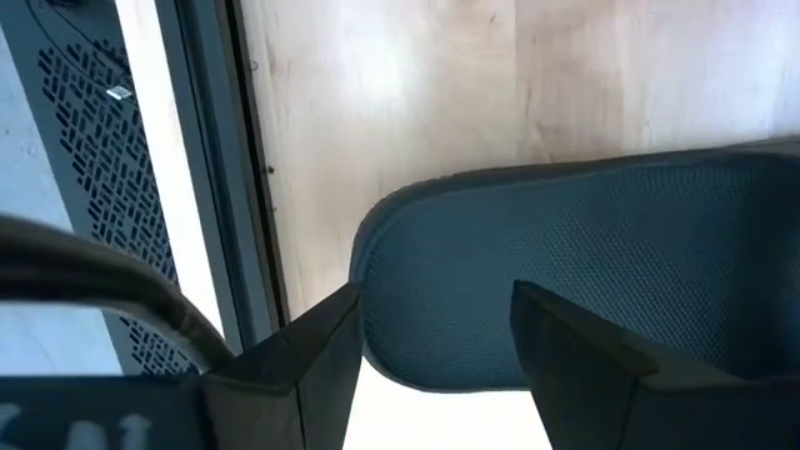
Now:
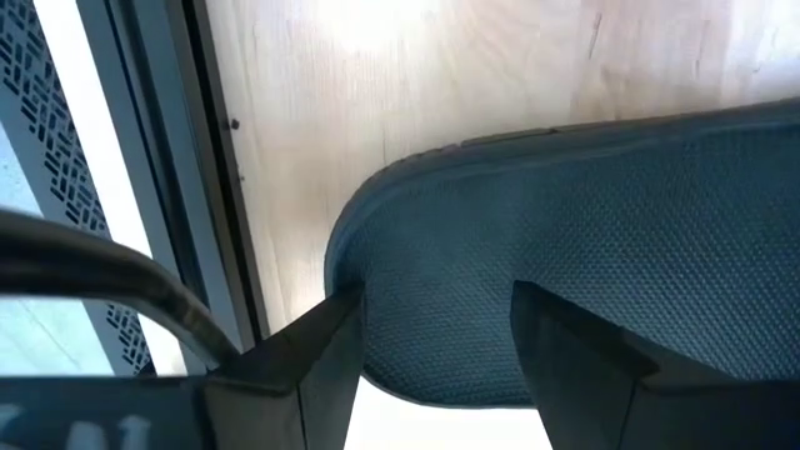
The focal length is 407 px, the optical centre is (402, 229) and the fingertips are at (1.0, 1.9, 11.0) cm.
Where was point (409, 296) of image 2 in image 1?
[414, 295]
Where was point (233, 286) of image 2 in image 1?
[267, 294]
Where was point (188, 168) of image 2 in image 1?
[239, 201]
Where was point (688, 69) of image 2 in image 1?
[597, 124]
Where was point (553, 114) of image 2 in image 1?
[504, 156]
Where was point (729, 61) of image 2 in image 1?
[625, 120]
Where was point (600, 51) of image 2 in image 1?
[533, 113]
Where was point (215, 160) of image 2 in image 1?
[257, 195]
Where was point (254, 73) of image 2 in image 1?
[286, 134]
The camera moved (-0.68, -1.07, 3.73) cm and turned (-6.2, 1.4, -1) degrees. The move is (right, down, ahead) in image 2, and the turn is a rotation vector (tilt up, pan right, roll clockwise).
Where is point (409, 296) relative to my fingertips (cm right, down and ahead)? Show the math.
Same point in image 1: (414, 295)
Lens distortion: small
Without the rotation = (414, 295) rotated by (6.2, -1.4, 1) degrees = (403, 251)
Disparity in y = 251 - 296 = -45 px
Pixels from centre = 251 - 229 = 22 px
Depth = (focal length * move down - pixels from centre * move ahead) / disparity = (407 * (-1.07) - 22 * 3.73) / (-45) = (-435.49 - 82.06) / (-45) = -517.55 / (-45) = 11.5 cm
Right of the camera = (x - centre x) * depth / focal length = (409 - 402) * 11.5 / 407 = 0.2 cm
Down from the camera = (y - centre y) * depth / focal length = (296 - 229) * 11.5 / 407 = 1.9 cm
From the fingertips = (right, down, depth) - fingertips = (0.2, 1.9, 11.5) - (1.0, 1.9, 11.0) = (-0.8, 0.0, 0.5) cm
Would the fingertips close on that exact spot? maybe
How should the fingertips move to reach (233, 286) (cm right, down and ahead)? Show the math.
Same point in image 1: (267, 294)
Lens distortion: small
Without the rotation = (267, 294) rotated by (6.2, -1.4, 1) degrees = (257, 247)
Disparity in y = 247 - 286 = -39 px
Pixels from centre = 247 - 229 = 18 px
Depth = (focal length * move down - pixels from centre * move ahead) / disparity = (407 * (-1.07) - 18 * 3.73) / (-39) = (-435.49 - 67.14) / (-39) = -502.63 / (-39) = 12.9 cm
Right of the camera = (x - centre x) * depth / focal length = (233 - 402) * 12.9 / 407 = -5.4 cm
Down from the camera = (y - centre y) * depth / focal length = (286 - 229) * 12.9 / 407 = 1.8 cm
From the fingertips = (right, down, depth) - fingertips = (-5.4, 1.8, 12.9) - (1.0, 1.9, 11.0) = (-6.4, -0.1, 1.9) cm
Would the fingertips close on that exact spot? no
